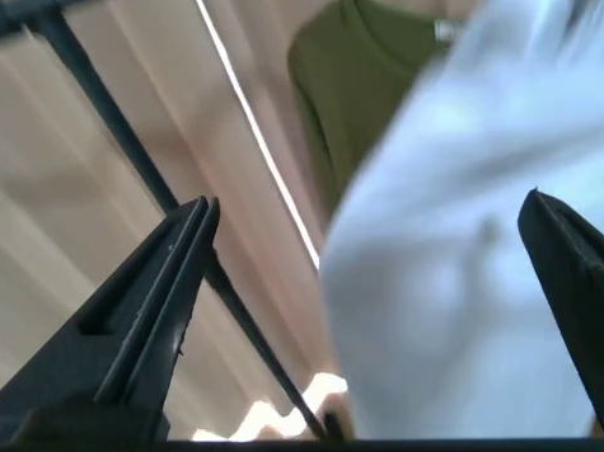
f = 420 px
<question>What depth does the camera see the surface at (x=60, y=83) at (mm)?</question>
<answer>571 millimetres</answer>
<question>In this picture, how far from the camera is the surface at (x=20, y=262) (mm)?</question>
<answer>702 millimetres</answer>
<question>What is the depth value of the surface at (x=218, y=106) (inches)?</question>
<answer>24.7 inches</answer>
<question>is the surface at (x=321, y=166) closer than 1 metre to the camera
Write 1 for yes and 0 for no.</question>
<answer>1</answer>
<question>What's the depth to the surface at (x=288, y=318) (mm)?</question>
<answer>922 millimetres</answer>
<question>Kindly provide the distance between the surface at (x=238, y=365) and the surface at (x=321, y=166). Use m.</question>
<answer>0.544 metres</answer>
